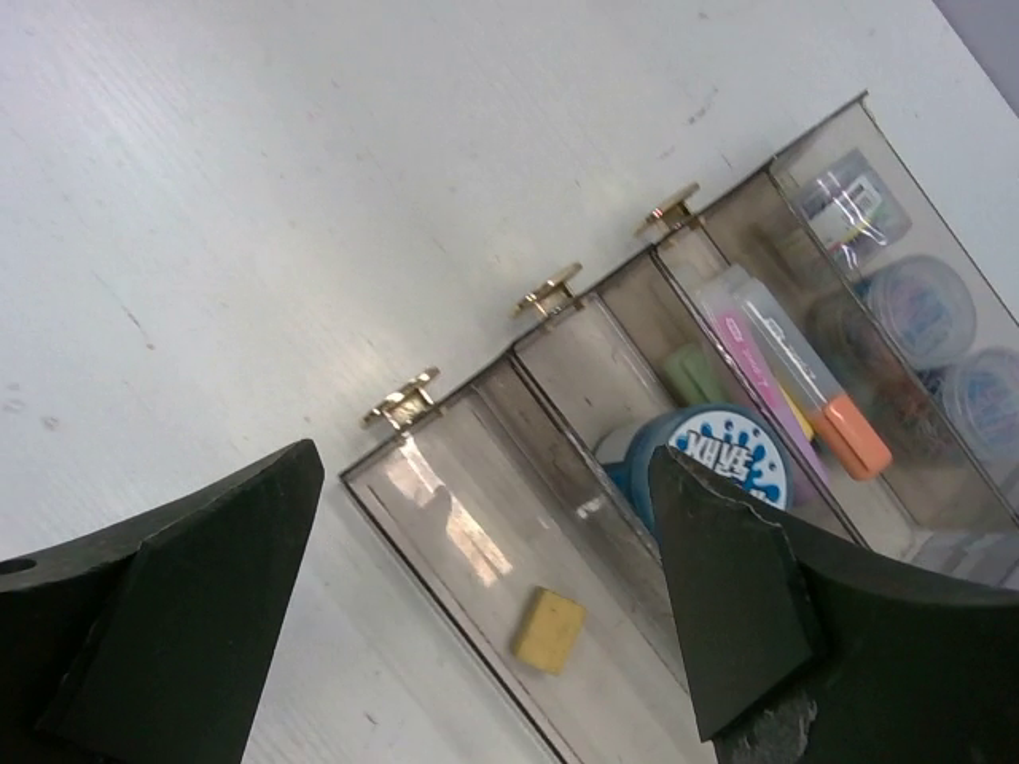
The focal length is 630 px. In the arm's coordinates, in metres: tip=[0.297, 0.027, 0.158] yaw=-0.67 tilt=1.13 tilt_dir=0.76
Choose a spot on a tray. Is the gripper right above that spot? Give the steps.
Tray: pixel (462, 510)
Where the gripper would land: (409, 494)
Offset right in the picture ≈ 0.025 m
Offset up in the picture ≈ -0.007 m
Picture right, in the arm's axes = (cos(yaw), sin(yaw)) = (cos(-0.67), sin(-0.67)) = (0.784, -0.621)
Picture up, in the arm's axes = (-sin(yaw), cos(yaw)) = (0.621, 0.784)
Move = offset right * picture right + offset up * picture up = 0.025 * (0.784, -0.621) + (-0.007) * (0.621, 0.784) = (0.015, -0.021) m
Goal = tip + move = (0.297, 0.027) + (0.015, -0.021) = (0.312, 0.006) m
Length of the move = sqrt(0.015^2 + (-0.021)^2) = 0.026 m
Lined up (within 0.02 m)? 0.026 >= 0.02, so no
